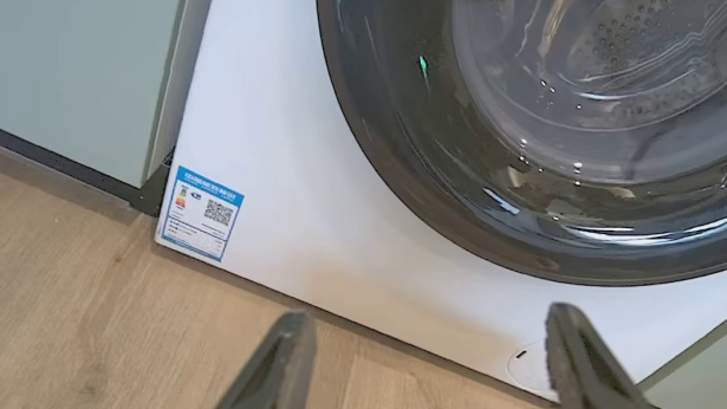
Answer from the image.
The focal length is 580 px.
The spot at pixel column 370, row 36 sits forty-five centimetres from the camera.
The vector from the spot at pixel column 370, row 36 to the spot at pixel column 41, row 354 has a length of forty-three centimetres.
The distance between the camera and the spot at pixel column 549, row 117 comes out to fifty centimetres.
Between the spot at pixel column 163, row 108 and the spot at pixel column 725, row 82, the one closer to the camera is the spot at pixel column 725, row 82.
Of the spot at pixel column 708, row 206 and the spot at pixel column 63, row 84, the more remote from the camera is the spot at pixel column 63, row 84.
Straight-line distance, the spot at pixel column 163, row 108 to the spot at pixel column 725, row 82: fifty centimetres.
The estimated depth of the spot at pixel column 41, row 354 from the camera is fifty-eight centimetres.
